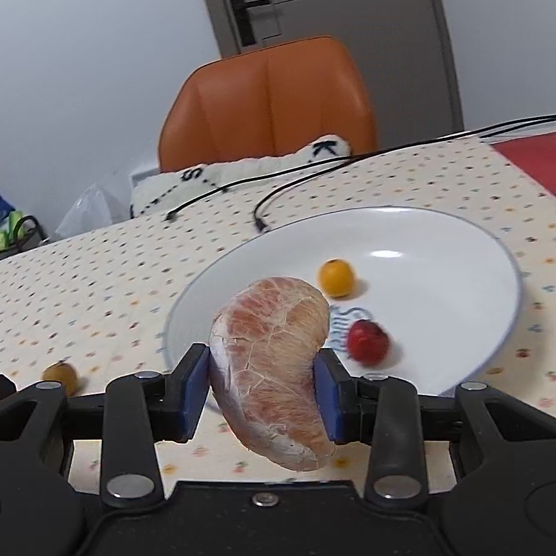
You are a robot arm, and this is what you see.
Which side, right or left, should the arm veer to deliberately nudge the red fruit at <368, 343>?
right
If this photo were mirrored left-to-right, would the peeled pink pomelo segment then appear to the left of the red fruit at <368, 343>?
no
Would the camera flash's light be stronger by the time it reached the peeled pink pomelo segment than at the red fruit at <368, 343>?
yes
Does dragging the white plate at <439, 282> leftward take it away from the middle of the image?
no
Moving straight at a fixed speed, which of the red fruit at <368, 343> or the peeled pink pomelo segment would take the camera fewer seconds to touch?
the peeled pink pomelo segment
